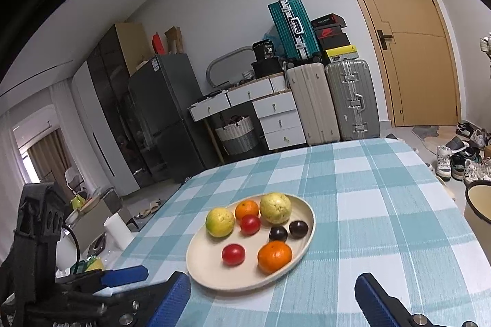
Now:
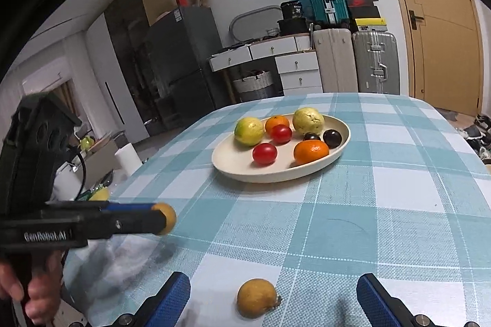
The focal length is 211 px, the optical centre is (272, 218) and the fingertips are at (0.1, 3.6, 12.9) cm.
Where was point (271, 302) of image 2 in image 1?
out of view
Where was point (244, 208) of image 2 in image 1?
[218, 315]
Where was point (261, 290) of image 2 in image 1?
out of view
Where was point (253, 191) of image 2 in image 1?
[224, 296]
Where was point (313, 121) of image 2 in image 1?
[279, 211]
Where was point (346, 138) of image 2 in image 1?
[312, 228]
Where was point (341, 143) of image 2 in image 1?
[307, 234]
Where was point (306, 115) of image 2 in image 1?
[271, 205]
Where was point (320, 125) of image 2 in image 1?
[286, 213]
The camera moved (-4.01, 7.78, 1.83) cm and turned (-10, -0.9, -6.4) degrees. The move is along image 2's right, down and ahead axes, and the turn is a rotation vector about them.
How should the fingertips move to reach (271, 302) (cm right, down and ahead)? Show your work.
Same point in image 1: out of view, so can't triangulate
Depth by eye ≈ 12.8 cm
Right of the camera ≈ -0.1 cm
Down from the camera ≈ 5.3 cm
From the fingertips = (right, down, depth) − fingertips = (-0.1, 5.3, 12.8) − (0.1, 3.6, 12.9) = (-0.2, 1.7, -0.1) cm
Between the fingers? maybe
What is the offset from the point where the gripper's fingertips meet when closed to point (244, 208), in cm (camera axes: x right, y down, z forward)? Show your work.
Same point in image 1: (218, 315)
Lens distortion: too large to triangulate
Depth by eye ≈ 22.5 cm
Right of the camera = (x − centre x) × depth / focal length = (244 − 272) × 22.5 / 211 = -3.0 cm
Down from the camera = (y − centre y) × depth / focal length = (208 − 218) × 22.5 / 211 = -1.1 cm
From the fingertips = (right, down, depth) − fingertips = (-3.0, -1.1, 22.5) − (0.1, 3.6, 12.9) = (-3.1, -4.7, 9.6) cm
Between the fingers? no
